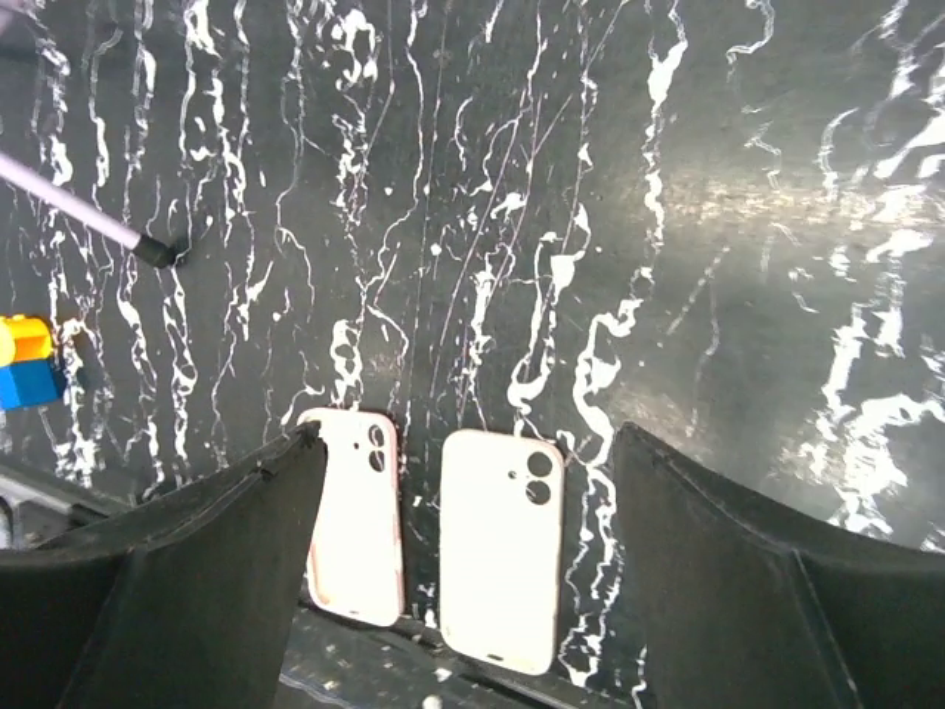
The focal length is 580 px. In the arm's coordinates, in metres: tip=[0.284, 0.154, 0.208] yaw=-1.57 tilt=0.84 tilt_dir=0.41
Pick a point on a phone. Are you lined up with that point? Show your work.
Phone: at (504, 480)
Spot straight below the gripper: (609, 362)
Gap right in the picture ≈ -0.062 m
Gap up in the picture ≈ -0.076 m
Picture right, in the arm's axes = (cos(yaw), sin(yaw)) = (cos(-1.57), sin(-1.57)) = (0.001, -1.000)
Picture up, in the arm's axes = (-sin(yaw), cos(yaw)) = (1.000, 0.001)
Move = gap right * picture right + gap up * picture up = -0.062 * (0.001, -1.000) + (-0.076) * (1.000, 0.001) = (-0.076, 0.062) m
Target = tip + move = (0.284, 0.154) + (-0.076, 0.062) = (0.208, 0.216) m
Length of the move = sqrt((-0.076)^2 + 0.062^2) = 0.098 m
Lined up (within 0.02 m)? 0.098 >= 0.02, so no
